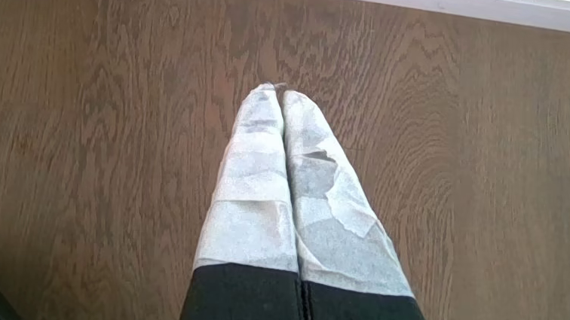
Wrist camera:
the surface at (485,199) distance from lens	26.4 inches
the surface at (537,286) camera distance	26.3 inches
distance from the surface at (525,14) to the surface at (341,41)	10.0 inches
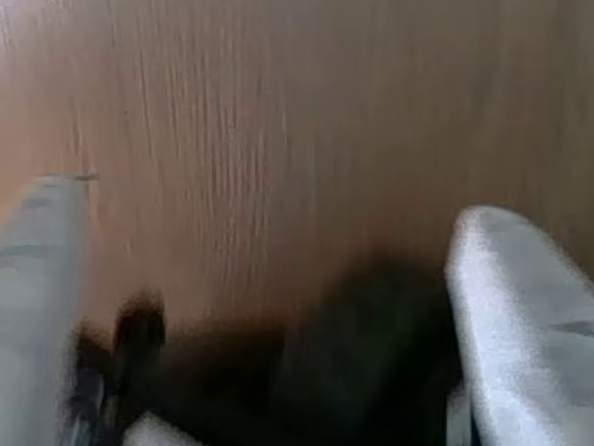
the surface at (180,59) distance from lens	21.8 inches
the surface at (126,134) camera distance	24.7 inches
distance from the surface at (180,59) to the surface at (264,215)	4.2 inches
